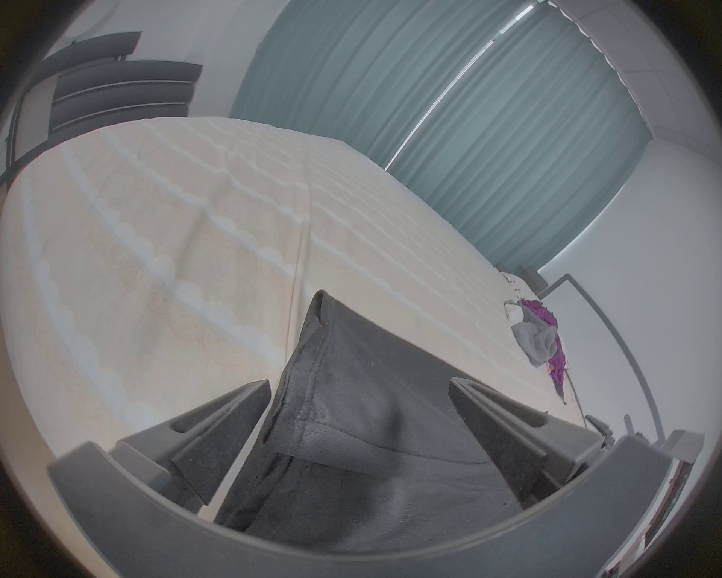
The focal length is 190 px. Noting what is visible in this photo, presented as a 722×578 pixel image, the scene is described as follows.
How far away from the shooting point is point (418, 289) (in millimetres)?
291

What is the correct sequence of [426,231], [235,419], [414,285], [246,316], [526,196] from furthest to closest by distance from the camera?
[526,196] > [426,231] > [414,285] > [246,316] > [235,419]

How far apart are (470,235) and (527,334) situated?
1.268 m

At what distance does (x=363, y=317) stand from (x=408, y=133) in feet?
5.111

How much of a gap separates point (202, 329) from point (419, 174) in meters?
1.615

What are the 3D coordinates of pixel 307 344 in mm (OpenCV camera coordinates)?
(-38, 40, 135)

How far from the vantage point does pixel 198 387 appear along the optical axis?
78mm

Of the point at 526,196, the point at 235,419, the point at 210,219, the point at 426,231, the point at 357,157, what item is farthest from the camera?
the point at 526,196

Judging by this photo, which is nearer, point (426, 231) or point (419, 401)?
point (419, 401)

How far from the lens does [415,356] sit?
190 millimetres

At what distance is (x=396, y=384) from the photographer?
0.510 feet

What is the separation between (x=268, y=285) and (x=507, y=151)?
1.775 metres

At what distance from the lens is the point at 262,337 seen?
120 mm

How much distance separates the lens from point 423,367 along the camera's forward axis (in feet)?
0.606

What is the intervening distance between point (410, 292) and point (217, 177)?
0.974ft

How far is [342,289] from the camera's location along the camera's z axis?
0.197 metres

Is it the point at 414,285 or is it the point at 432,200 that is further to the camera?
the point at 432,200

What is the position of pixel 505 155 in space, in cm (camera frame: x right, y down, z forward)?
(107.3, -99.3, 105.1)

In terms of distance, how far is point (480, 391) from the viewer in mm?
71

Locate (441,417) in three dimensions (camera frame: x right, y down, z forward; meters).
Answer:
(0.076, 0.119, 0.153)

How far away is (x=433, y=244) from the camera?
1.723ft

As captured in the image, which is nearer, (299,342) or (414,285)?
(299,342)

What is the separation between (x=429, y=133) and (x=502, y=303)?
1276mm
